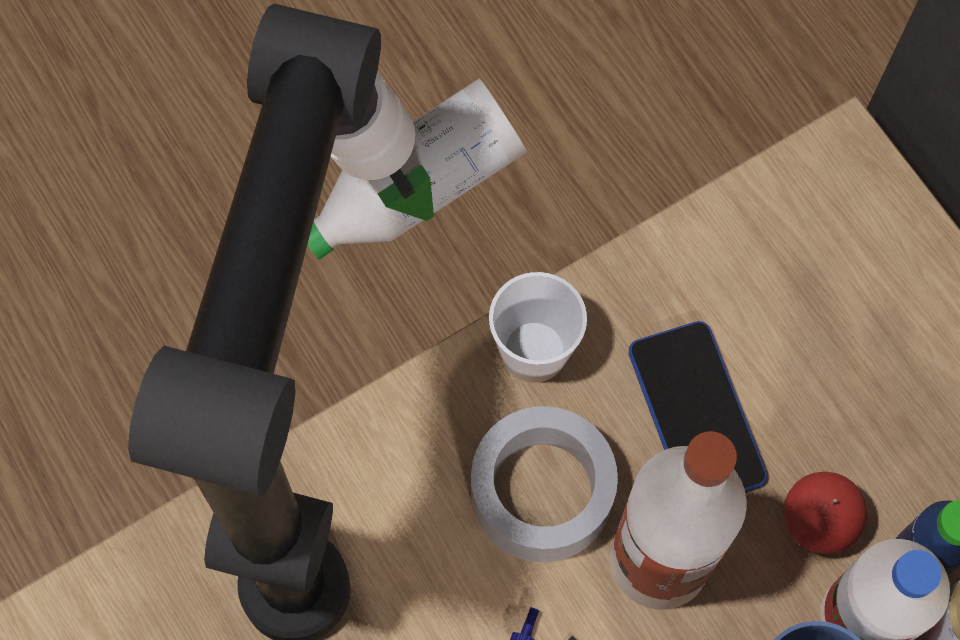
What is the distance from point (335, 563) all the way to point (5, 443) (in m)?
1.015

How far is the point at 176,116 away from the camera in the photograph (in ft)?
7.685

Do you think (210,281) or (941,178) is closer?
(210,281)

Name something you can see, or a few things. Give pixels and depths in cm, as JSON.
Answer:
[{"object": "phone", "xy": [694, 394], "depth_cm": 137.2}, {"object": "cup", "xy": [537, 324], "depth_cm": 139.5}]

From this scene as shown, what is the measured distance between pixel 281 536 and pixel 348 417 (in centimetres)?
30.7

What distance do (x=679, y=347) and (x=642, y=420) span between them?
6.5 cm

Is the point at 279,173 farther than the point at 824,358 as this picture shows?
No

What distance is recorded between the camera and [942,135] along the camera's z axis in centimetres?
146.3

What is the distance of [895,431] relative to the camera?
1371mm

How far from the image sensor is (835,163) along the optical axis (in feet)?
4.750

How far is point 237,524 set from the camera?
1014 mm

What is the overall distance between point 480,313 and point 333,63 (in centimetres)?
120.6

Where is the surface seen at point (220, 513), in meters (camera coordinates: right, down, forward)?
(-0.147, 0.110, 0.999)

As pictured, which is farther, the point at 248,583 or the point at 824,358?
the point at 824,358

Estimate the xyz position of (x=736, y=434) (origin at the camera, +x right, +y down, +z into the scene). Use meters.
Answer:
(0.198, 0.088, 1.361)

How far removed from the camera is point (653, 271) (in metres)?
1.415

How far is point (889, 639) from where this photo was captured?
1221 millimetres

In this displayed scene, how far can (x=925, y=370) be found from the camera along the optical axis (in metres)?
1.388
